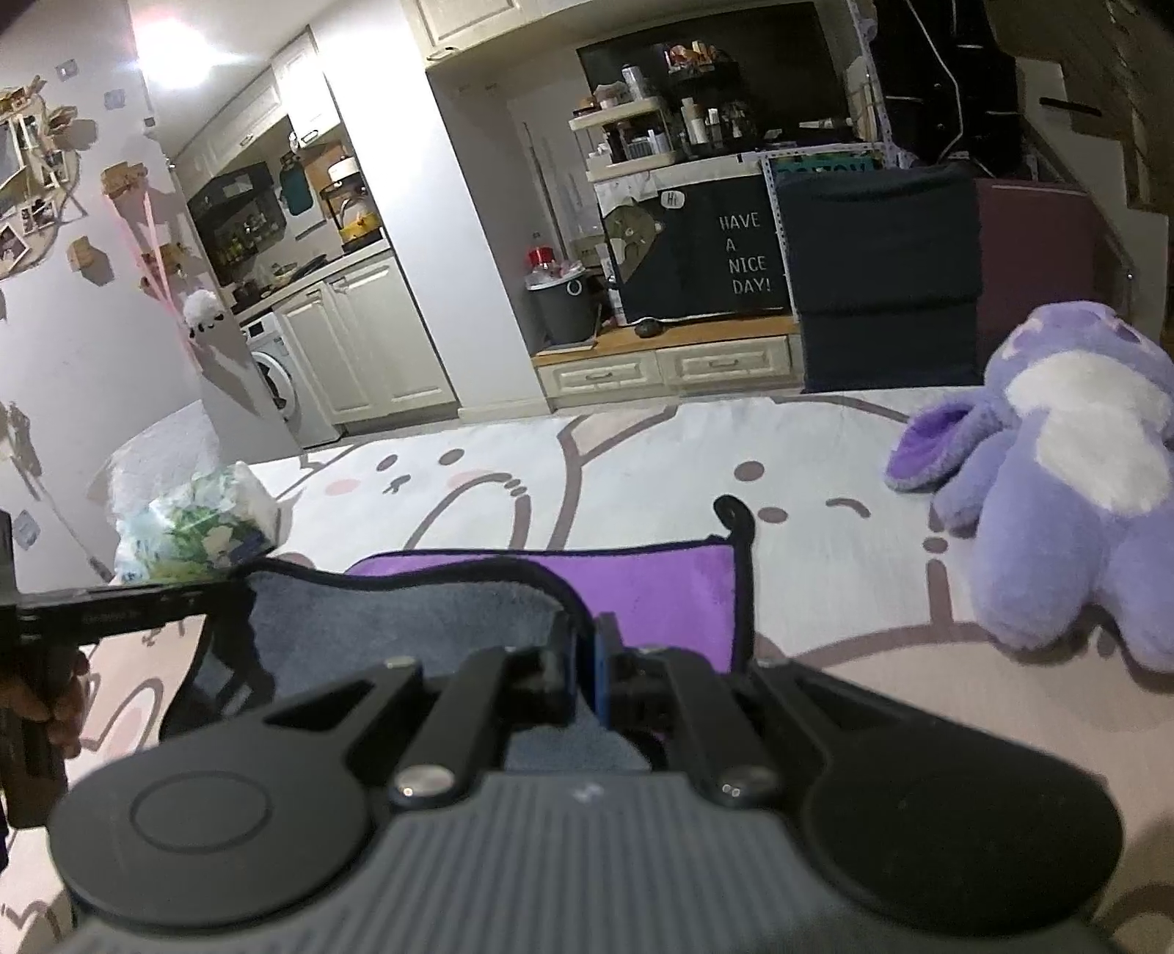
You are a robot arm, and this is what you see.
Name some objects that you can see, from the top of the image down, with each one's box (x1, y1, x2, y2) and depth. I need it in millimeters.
white cabinet: [272, 32, 340, 146], 1587 mm
white cabinet: [197, 70, 286, 174], 1690 mm
white storage shelf: [569, 97, 664, 132], 1478 mm
white cabinet: [175, 137, 218, 200], 1967 mm
white storage shelf: [586, 153, 677, 183], 1598 mm
yellow coffee maker: [321, 159, 382, 254], 2164 mm
dark gray chair: [777, 167, 982, 392], 778 mm
black letter board: [604, 175, 790, 323], 1718 mm
white cabinet: [274, 252, 453, 423], 2339 mm
gray trash bin: [530, 266, 597, 345], 2022 mm
white washing machine: [241, 313, 341, 448], 2680 mm
white cabinet: [657, 337, 792, 386], 1847 mm
white cabinet: [539, 352, 663, 400], 2016 mm
floral tissue pack: [115, 462, 279, 583], 409 mm
purple cloth: [348, 539, 739, 672], 265 mm

